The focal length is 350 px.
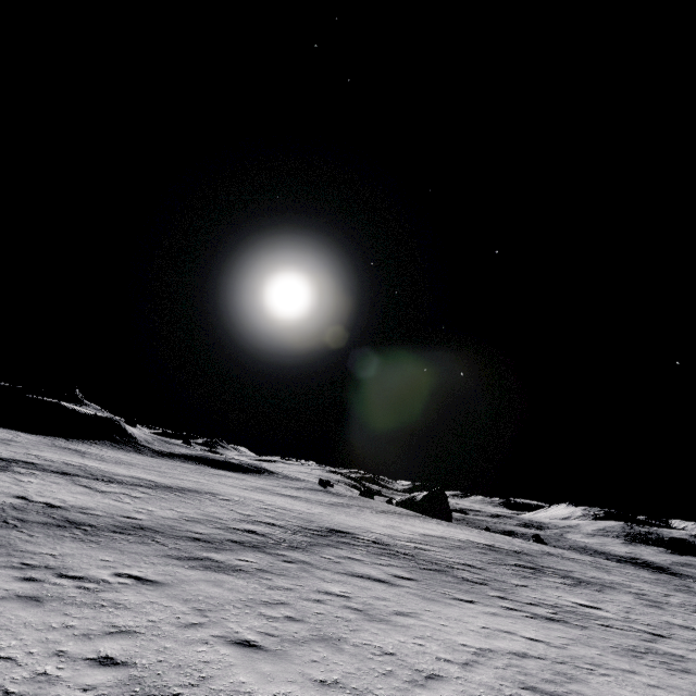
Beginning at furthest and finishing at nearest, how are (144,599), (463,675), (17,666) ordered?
(144,599) > (463,675) > (17,666)

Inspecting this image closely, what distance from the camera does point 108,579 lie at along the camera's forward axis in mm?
8492

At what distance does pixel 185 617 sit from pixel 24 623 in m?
2.67

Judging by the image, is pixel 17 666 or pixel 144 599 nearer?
pixel 17 666

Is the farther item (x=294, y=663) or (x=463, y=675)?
(x=463, y=675)

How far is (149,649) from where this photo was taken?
19.0 feet

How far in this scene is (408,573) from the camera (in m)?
15.9

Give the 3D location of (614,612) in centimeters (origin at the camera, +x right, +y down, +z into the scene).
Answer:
(1273, 1263, 1659)

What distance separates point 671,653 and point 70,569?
1885 cm

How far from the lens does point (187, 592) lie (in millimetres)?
8641

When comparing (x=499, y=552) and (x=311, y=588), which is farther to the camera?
(x=499, y=552)

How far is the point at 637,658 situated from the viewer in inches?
414

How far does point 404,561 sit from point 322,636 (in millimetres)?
12387

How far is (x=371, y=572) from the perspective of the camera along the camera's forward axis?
48.0 ft

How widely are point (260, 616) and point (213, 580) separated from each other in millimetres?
2627

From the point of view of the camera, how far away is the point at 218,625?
7.14 metres

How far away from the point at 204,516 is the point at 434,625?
14.4 meters

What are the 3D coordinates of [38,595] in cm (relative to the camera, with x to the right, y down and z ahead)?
(-619, 495, 696)

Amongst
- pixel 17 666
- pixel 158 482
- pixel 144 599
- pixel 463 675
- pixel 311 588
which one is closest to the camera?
pixel 17 666

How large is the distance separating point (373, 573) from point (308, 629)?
7.64m

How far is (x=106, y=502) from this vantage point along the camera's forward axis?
1755 cm

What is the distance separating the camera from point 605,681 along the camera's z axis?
324 inches

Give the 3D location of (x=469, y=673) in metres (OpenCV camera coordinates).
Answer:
(2.51, 6.75, 7.21)
